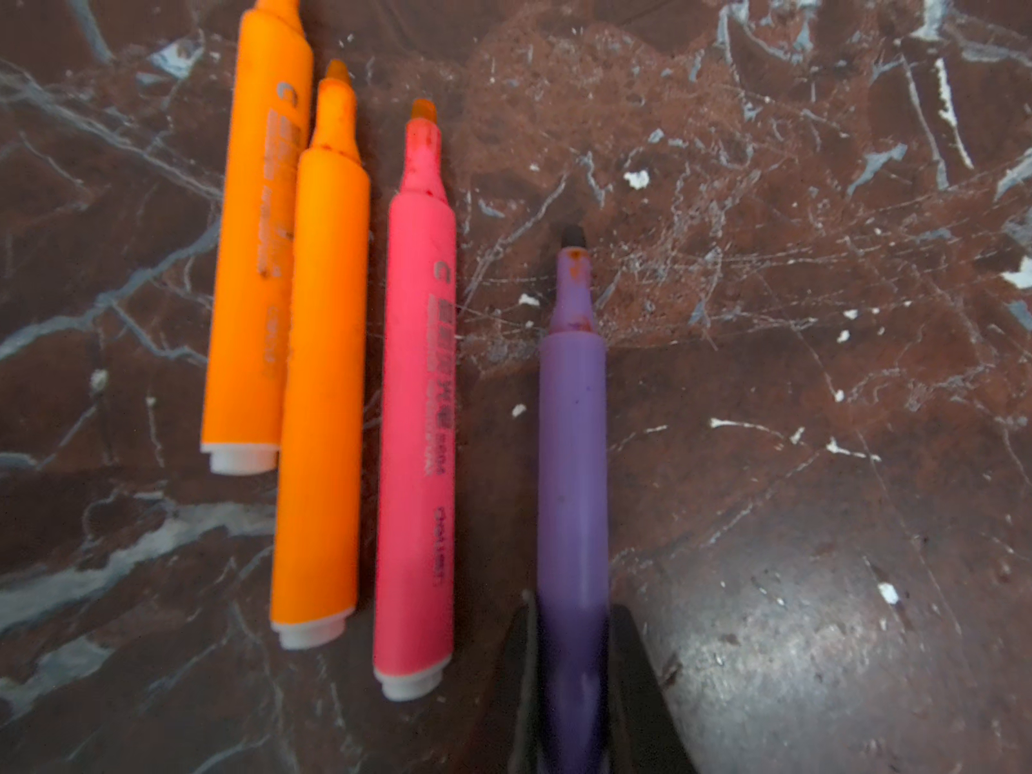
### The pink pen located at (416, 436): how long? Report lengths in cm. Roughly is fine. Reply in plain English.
The physical length of the pink pen located at (416, 436) comes to roughly 12 cm.

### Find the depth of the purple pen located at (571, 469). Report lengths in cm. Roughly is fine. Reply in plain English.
The purple pen located at (571, 469) sits 9 cm from the camera.

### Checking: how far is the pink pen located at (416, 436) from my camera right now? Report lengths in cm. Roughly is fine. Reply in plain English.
In this image, the depth of the pink pen located at (416, 436) is roughly 9 cm.

